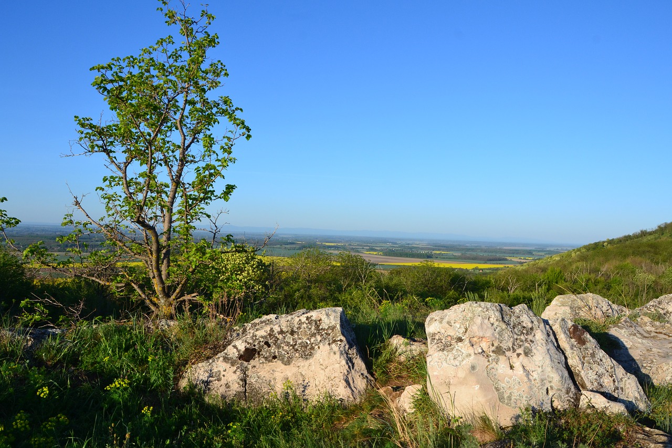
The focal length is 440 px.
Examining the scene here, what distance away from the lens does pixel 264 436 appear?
4.47 metres

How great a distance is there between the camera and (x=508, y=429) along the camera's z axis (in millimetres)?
4285

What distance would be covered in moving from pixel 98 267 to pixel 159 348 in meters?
2.77

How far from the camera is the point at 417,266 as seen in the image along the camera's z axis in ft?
56.1

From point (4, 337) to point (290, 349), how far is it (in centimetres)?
370

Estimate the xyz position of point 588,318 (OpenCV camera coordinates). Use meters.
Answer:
(4.26, 1.59, 7.41)

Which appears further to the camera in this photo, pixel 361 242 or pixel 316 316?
pixel 361 242

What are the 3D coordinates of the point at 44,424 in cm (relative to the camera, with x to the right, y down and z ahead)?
(-278, 191, 420)

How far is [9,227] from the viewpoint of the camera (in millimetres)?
7078

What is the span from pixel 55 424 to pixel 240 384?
6.46 feet

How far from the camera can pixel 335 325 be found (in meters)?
5.71

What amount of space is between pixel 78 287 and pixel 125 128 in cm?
541

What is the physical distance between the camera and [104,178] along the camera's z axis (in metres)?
7.74

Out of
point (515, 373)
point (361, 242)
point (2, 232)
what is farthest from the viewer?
point (361, 242)

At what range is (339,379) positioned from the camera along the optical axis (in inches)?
210

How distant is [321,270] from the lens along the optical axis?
14.1 metres

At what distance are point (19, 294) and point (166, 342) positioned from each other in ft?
18.2

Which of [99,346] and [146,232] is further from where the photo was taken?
[146,232]

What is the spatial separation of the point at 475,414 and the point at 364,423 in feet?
3.76

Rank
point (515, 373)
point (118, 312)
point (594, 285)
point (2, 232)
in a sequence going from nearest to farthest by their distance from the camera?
1. point (515, 373)
2. point (2, 232)
3. point (118, 312)
4. point (594, 285)

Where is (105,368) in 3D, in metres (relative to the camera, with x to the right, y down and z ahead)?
(-2.92, 1.84, 5.57)

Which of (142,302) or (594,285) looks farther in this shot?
(594,285)

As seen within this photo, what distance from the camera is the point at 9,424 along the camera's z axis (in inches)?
165
